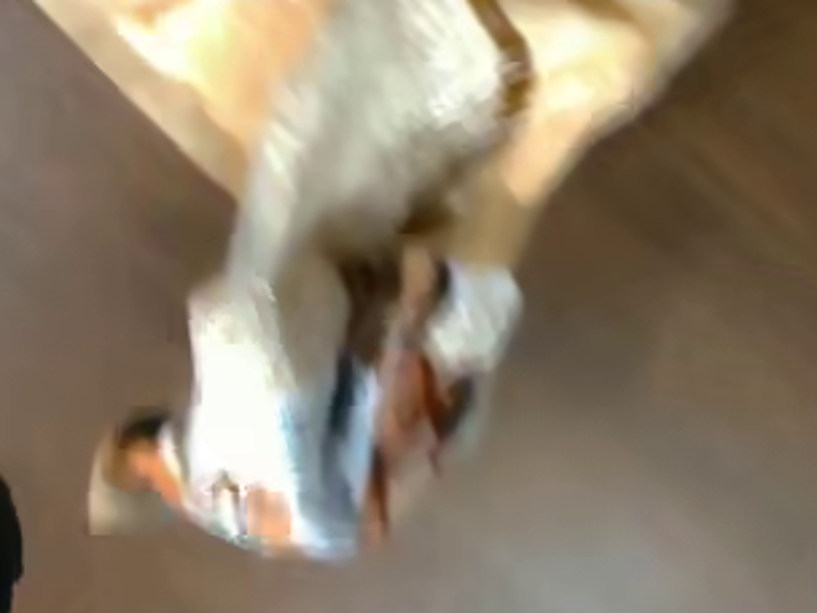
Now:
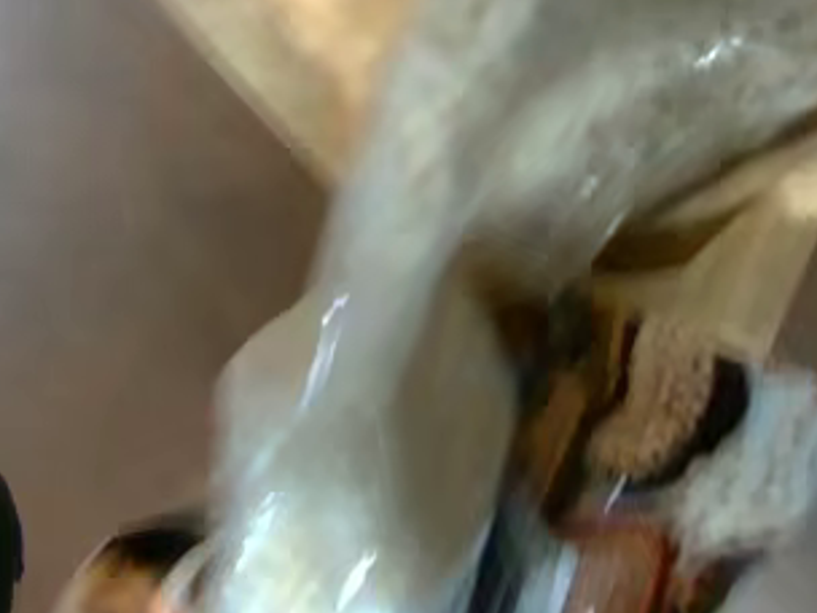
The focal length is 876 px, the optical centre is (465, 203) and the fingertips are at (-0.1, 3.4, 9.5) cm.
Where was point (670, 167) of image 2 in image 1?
[427, 175]
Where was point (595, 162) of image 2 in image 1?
[387, 175]
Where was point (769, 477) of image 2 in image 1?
[471, 325]
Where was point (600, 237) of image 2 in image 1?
[395, 216]
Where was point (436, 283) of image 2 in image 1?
[298, 241]
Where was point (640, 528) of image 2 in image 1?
[409, 358]
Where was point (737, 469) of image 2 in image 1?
[453, 321]
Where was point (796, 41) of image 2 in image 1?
[475, 108]
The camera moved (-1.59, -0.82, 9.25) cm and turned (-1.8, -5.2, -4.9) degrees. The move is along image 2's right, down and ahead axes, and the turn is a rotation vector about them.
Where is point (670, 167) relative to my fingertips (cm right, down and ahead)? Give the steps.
Match in image 1: (427, 175)
Lens distortion: small
With the camera's turn undone = (427, 175) rotated by (1.8, 5.2, 4.9) degrees = (510, 148)
Shift in x = 510 - 670 = -160 px
Pixels from centre = 510 - 465 = 45 px
Depth = (focal length · move right - pixels from centre · move ahead) / shift = (876 · (-1.59) - 45 · 9.25) / (-160) = (-1392.84 - 416.25) / (-160) = -1809.09 / (-160) = 11.3 cm
Right of the camera = (x - centre x) · depth / focal length = (670 - 465) · 11.3 / 876 = 2.6 cm
Down from the camera = (y - centre y) · depth / focal length = (167 - 203) · 11.3 / 876 = -0.5 cm
Offset = (right, down, depth) - fingertips = (2.6, -0.5, 11.3) - (-0.1, 3.4, 9.5) = (2.7, -3.9, 1.8) cm
Between the fingers? no
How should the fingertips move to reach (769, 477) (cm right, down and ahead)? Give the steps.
Match in image 1: (471, 325)
Lens distortion: small
With the camera's turn undone = (471, 325) rotated by (1.8, 5.2, 4.9) degrees = (541, 301)
Shift in x = 541 - 769 = -228 px
Pixels from centre = 541 - 465 = 76 px
Depth = (focal length · move right - pixels from centre · move ahead) / shift = (876 · (-1.59) - 76 · 9.25) / (-228) = (-1392.84 - 703) / (-228) = -2095.84 / (-228) = 9.2 cm
Right of the camera = (x - centre x) · depth / focal length = (769 - 465) · 9.2 / 876 = 3.2 cm
Down from the camera = (y - centre y) · depth / focal length = (477 - 203) · 9.2 / 876 = 2.9 cm
Offset = (right, down, depth) - fingertips = (3.2, 2.9, 9.2) - (-0.1, 3.4, 9.5) = (3.3, -0.5, -0.3) cm
Between the fingers? maybe
